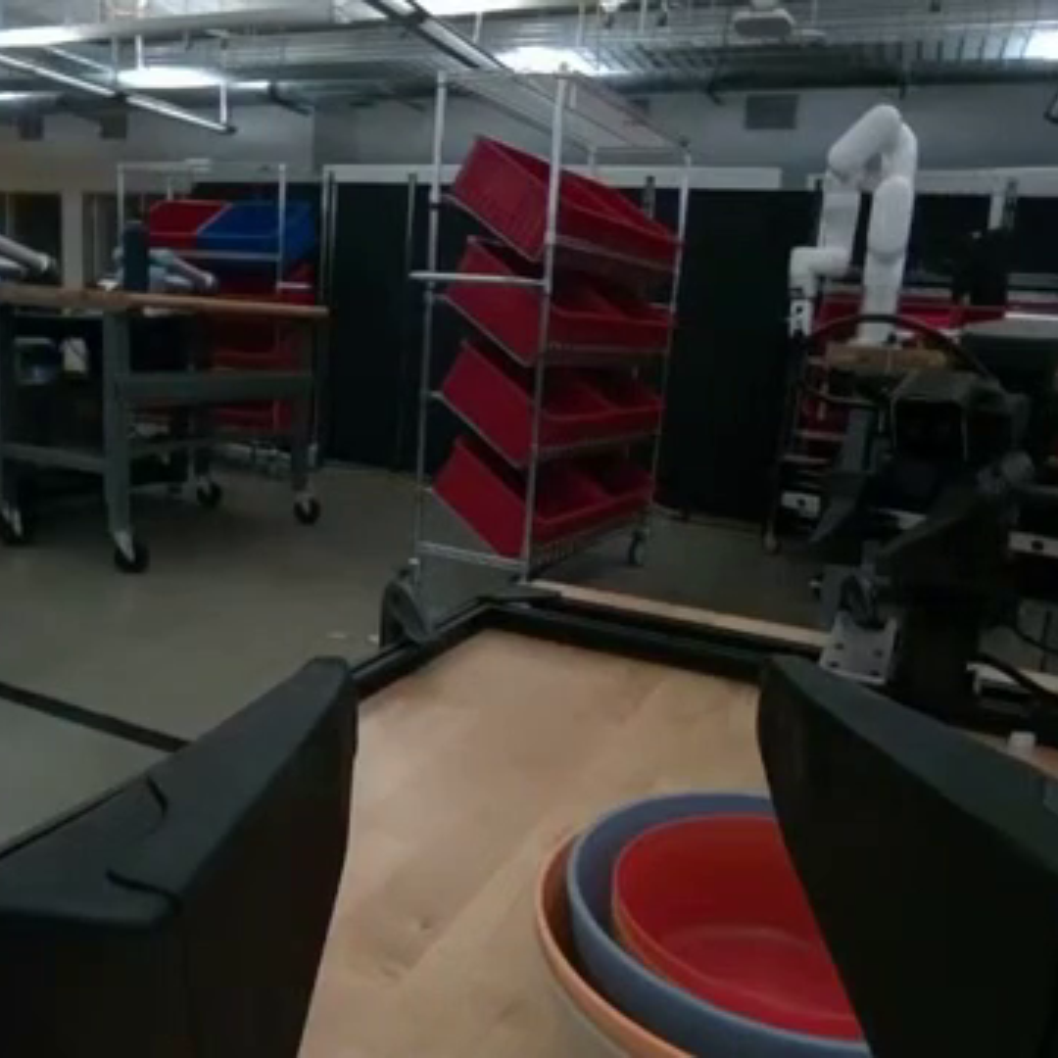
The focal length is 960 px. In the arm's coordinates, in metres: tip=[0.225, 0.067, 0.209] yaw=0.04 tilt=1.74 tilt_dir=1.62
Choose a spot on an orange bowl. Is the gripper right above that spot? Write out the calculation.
Orange bowl: at (586, 1009)
Spot straight below the gripper: below the image
Error right in the image ~ 0.035 m
Error up in the image ~ 0.145 m
Image right, in the arm's axes = (cos(yaw), sin(yaw)) = (cos(0.04), sin(0.04)) = (0.999, 0.040)
Image up, in the arm's axes = (-sin(yaw), cos(yaw)) = (-0.040, 0.999)
Move = error right * image right + error up * image up = 0.035 * (0.999, 0.040) + 0.145 * (-0.040, 0.999) = (0.029, 0.146) m
New position = tip + move = (0.225, 0.067) + (0.029, 0.146) = (0.254, 0.213) m
Length of the move = sqrt(0.029**2 + 0.146**2) = 0.149 m
Lined up (within 0.02 m)? 0.149 >= 0.02, so no
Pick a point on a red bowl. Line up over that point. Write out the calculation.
Red bowl: at (709, 909)
Spot straight below the gripper: below the image
Error right in the image ~ 0.094 m
Error up in the image ~ 0.233 m
Image right, in the arm's axes = (cos(yaw), sin(yaw)) = (cos(0.04), sin(0.04)) = (0.999, 0.040)
Image up, in the arm's axes = (-sin(yaw), cos(yaw)) = (-0.040, 0.999)
Move = error right * image right + error up * image up = 0.094 * (0.999, 0.040) + 0.233 * (-0.040, 0.999) = (0.085, 0.237) m
New position = tip + move = (0.225, 0.067) + (0.085, 0.237) = (0.310, 0.304) m
Length of the move = sqrt(0.085**2 + 0.237**2) = 0.252 m
Lined up before moving (within 0.02 m)? 0.252 >= 0.02, so no
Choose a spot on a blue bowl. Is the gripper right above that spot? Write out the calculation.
Blue bowl: at (677, 1015)
Spot straight below the gripper: below the image
Error right in the image ~ 0.058 m
Error up in the image ~ 0.134 m
Image right, in the arm's axes = (cos(yaw), sin(yaw)) = (cos(0.04), sin(0.04)) = (0.999, 0.040)
Image up, in the arm's axes = (-sin(yaw), cos(yaw)) = (-0.040, 0.999)
Move = error right * image right + error up * image up = 0.058 * (0.999, 0.040) + 0.134 * (-0.040, 0.999) = (0.053, 0.136) m
New position = tip + move = (0.225, 0.067) + (0.053, 0.136) = (0.278, 0.203) m
Length of the move = sqrt(0.053**2 + 0.136**2) = 0.146 m
Lined up (within 0.02 m)? 0.146 >= 0.02, so no
